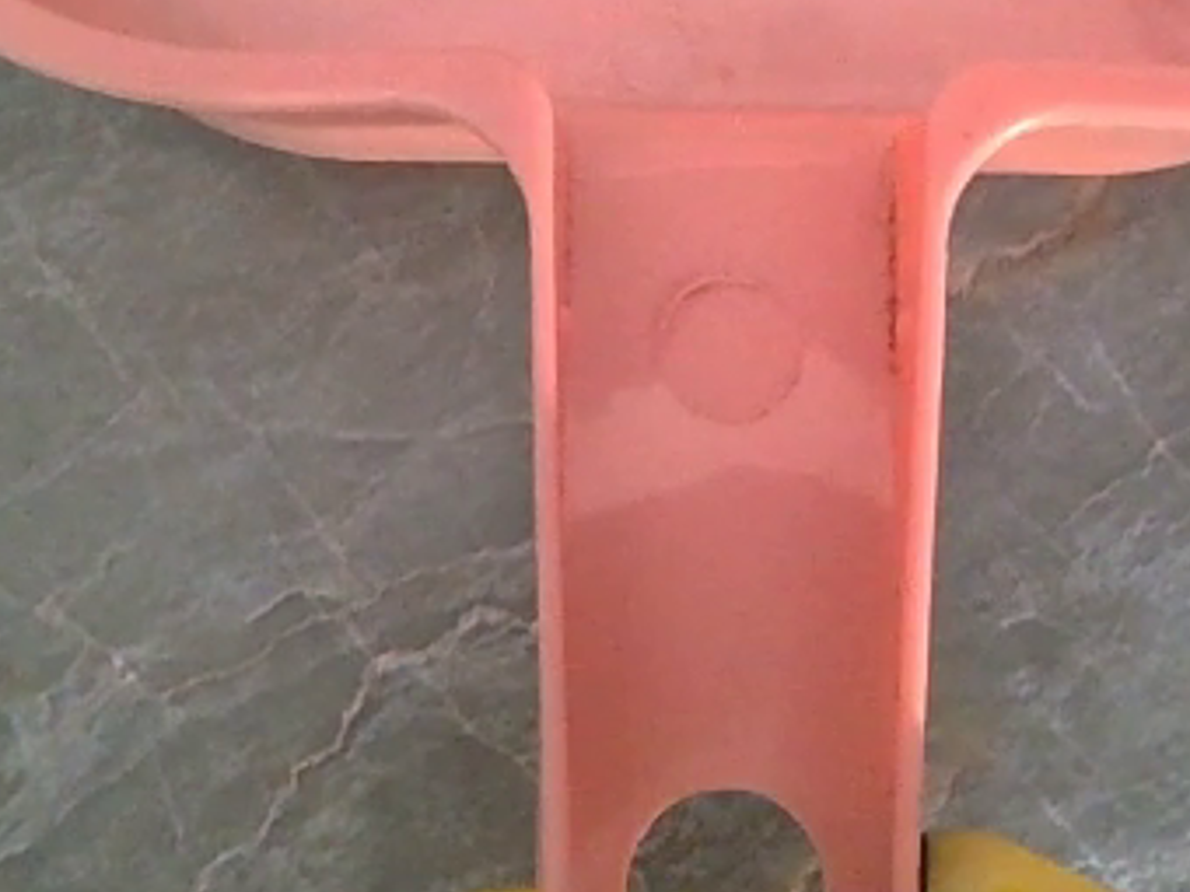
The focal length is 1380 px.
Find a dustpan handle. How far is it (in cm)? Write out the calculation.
Location: (740, 271)
Endpoints: (544, 690), (922, 690)
Apparent size = 922 − 544 = 378 px
Physical size ≈ 2.3 cm
Distance from the camera = focal length × physical size / apparent size = 1380 × 2.3 / 378 = 8.4 cm
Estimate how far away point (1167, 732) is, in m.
0.122
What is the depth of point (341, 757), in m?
0.121
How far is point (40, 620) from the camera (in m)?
0.121
